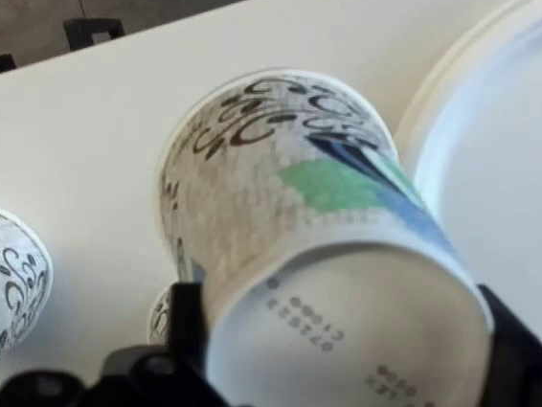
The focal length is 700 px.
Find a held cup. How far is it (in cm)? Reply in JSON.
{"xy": [346, 382], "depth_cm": 14.9}
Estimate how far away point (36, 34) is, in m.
1.18
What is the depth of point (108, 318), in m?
0.39
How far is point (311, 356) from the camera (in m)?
0.15
